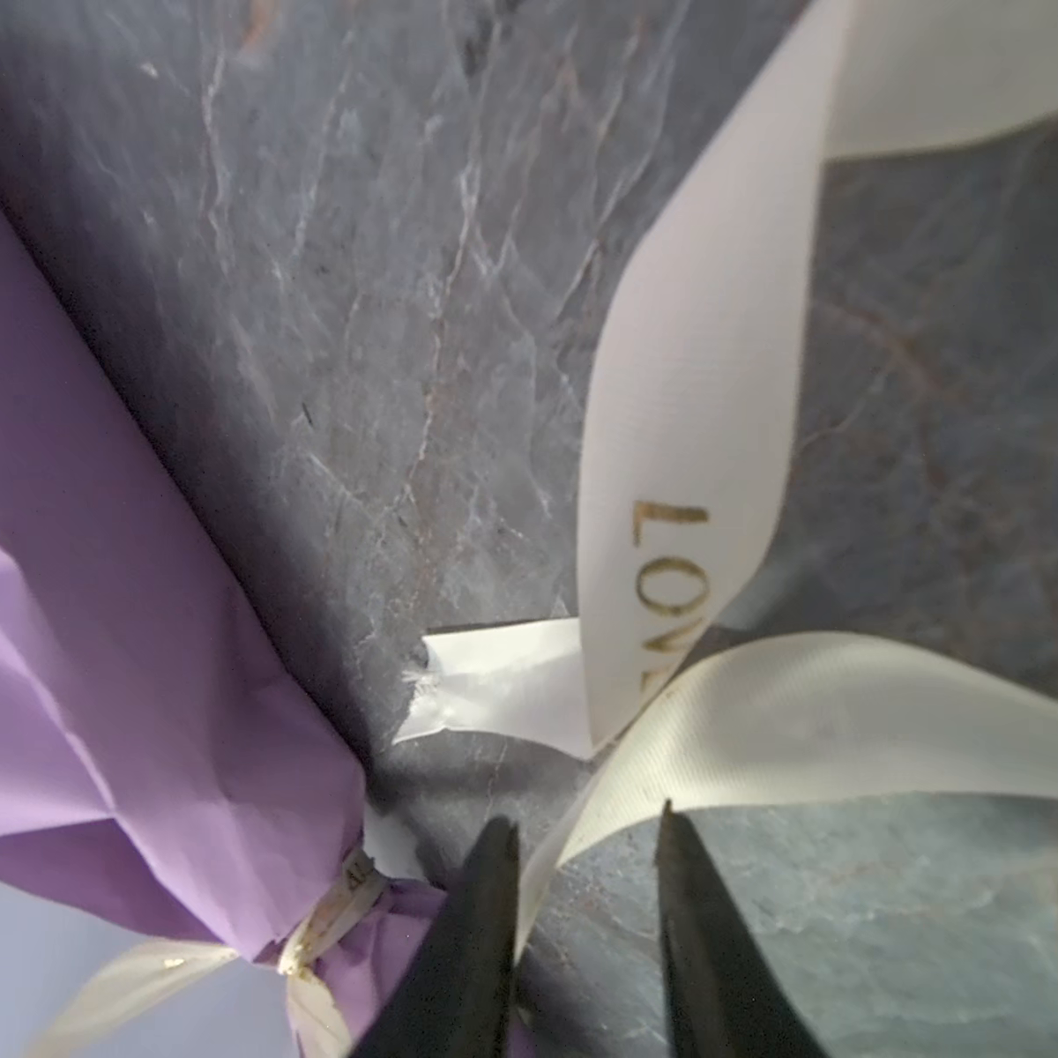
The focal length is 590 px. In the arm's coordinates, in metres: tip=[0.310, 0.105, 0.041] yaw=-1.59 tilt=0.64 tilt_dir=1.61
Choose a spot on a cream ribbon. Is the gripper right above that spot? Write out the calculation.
Cream ribbon: at (322, 927)
Going straight down, the gripper lands at: (645, 760)
Error right in the picture: about -0.098 m
Error up in the picture: about -0.115 m
Picture right, in the arm's axes = (cos(yaw), sin(yaw)) = (cos(-1.59), sin(-1.59)) = (-0.019, -1.000)
Picture up, in the arm's axes = (-sin(yaw), cos(yaw)) = (1.000, -0.019)
Move = error right * picture right + error up * picture up = -0.098 * (-0.019, -1.000) + (-0.115) * (1.000, -0.019) = (-0.113, 0.100) m
New position = tip + move = (0.310, 0.105) + (-0.113, 0.100) = (0.197, 0.205) m
Distance to move = sqrt((-0.113)^2 + 0.100^2) = 0.151 m
Lined up (within 0.02 m)? 0.151 >= 0.02, so no
